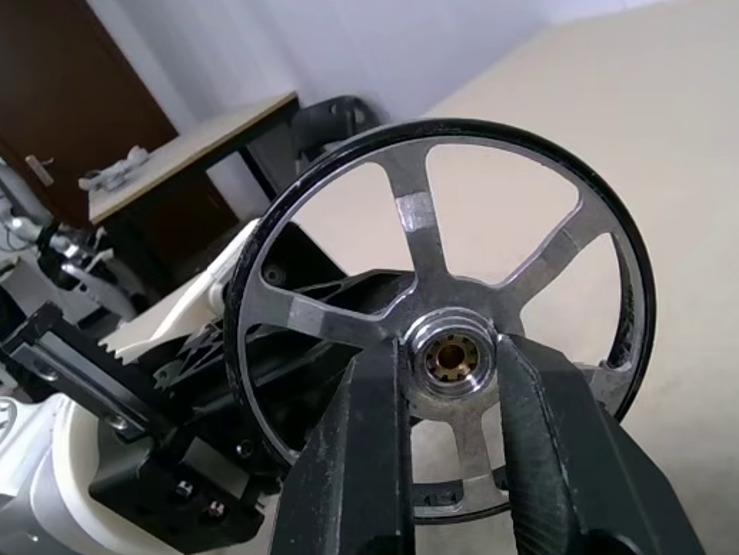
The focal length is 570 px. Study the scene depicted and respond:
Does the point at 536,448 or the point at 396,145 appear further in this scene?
the point at 396,145

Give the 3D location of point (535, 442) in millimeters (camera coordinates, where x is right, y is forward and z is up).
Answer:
(21, 71, -21)

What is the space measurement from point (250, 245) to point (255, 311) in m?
0.014

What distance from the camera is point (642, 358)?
4.29 inches

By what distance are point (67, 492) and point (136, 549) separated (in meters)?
0.025

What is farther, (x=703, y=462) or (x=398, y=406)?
(x=703, y=462)

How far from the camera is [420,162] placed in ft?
0.325

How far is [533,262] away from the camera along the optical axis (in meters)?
0.101

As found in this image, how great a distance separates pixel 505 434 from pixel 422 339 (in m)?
0.023

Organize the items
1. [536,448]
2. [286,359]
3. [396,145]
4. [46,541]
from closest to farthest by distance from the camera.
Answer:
[536,448] → [396,145] → [286,359] → [46,541]

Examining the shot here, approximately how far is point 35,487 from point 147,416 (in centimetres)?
7.5

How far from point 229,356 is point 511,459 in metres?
0.060

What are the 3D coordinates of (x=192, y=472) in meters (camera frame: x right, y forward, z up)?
(-0.046, 0.145, -0.051)

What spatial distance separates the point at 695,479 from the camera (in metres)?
0.193

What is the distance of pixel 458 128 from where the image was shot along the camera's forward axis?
96 millimetres

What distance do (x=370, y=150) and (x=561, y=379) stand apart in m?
0.049

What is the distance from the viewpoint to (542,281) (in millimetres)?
102

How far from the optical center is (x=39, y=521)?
0.182m

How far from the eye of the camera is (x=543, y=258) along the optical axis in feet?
0.331

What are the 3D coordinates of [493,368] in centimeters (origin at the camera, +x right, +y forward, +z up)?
(2.2, 10.0, -1.6)

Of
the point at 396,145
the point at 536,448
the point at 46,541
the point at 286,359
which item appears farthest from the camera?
the point at 46,541

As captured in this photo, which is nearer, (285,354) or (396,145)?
(396,145)

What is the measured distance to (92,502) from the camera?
154 millimetres
